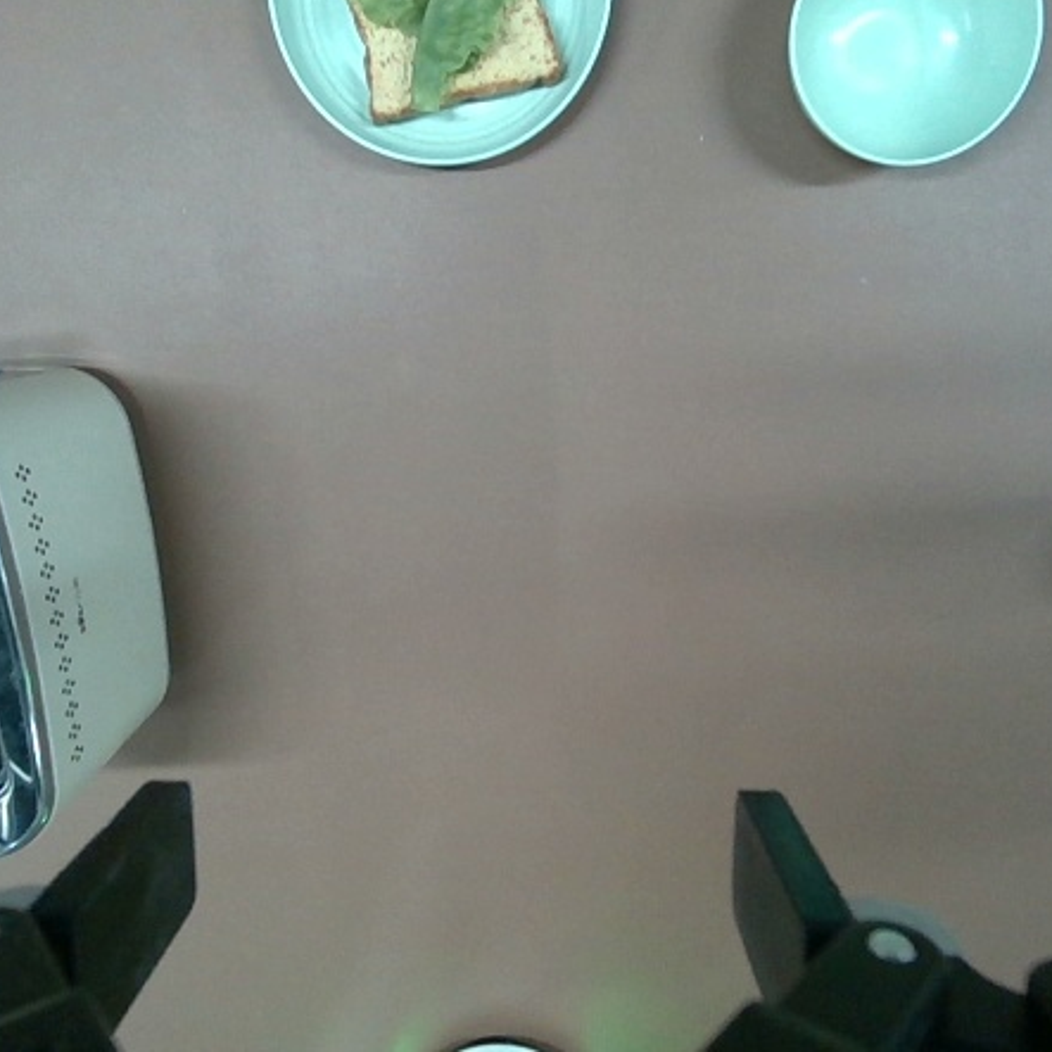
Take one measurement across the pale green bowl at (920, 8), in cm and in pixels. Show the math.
Physical size ≈ 13.5 cm
Edge pixels: (791, 39), (1041, 39)
Size in the image = 1041 − 791 = 250 px
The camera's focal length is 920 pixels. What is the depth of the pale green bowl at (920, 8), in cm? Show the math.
Depth = focal length × physical size ÷ size in the image = 920 × 13.5 ÷ 250 = 49.7 cm
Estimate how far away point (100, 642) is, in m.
0.541
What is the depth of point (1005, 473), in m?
0.598
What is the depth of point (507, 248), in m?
0.576
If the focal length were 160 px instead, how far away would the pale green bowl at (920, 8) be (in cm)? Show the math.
Depth = focal length × physical size ÷ size in the image = 160 × 13.5 ÷ 250 = 8.6 cm
